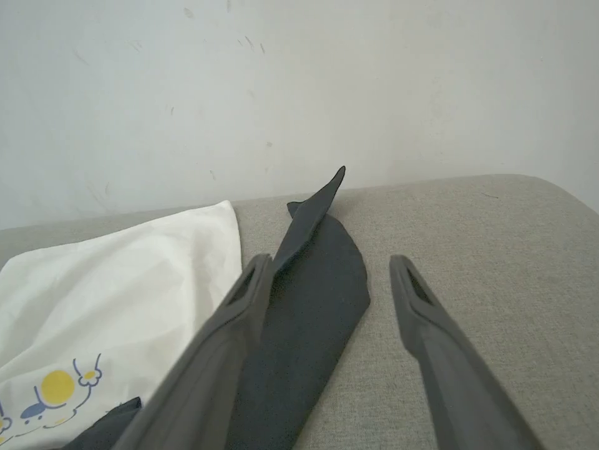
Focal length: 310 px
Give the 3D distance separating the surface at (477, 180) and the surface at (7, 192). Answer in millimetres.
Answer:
My estimate is 917 millimetres.
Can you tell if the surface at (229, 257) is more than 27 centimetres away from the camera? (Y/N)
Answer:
Y
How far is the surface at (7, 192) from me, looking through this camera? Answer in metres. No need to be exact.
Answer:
Depth: 0.69 metres.
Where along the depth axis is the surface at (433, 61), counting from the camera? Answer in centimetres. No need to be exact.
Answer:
I'd say 47 centimetres.
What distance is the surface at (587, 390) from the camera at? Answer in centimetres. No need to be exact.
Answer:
Maybe 18 centimetres.
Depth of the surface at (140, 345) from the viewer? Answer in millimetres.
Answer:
Looks like 254 millimetres.
